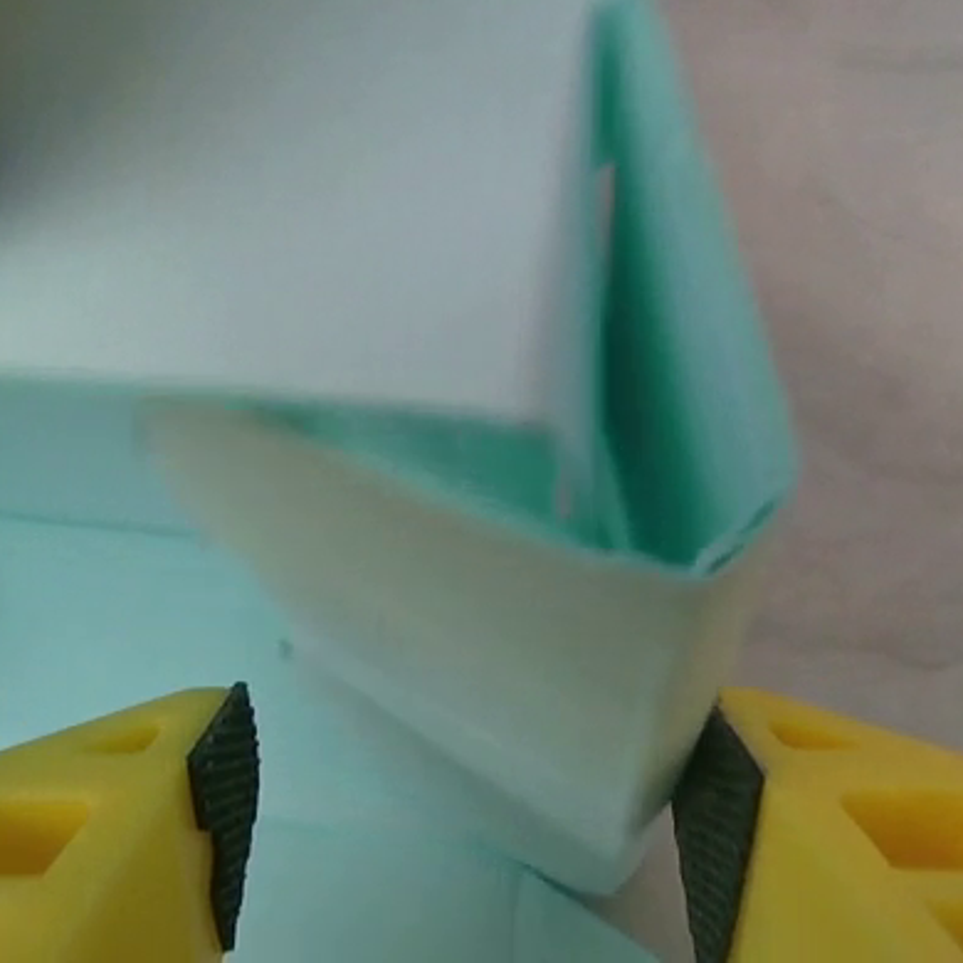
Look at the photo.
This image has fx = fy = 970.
How far from the tips of my gripper is the box at pixel (260, 216)?
Answer:
About 6 cm.
